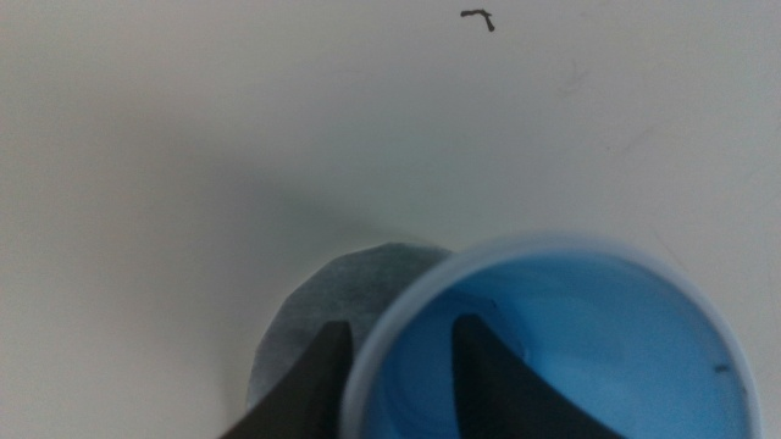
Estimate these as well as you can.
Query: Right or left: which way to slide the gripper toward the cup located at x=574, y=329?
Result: right
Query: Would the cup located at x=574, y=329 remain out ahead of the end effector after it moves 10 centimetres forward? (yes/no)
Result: no
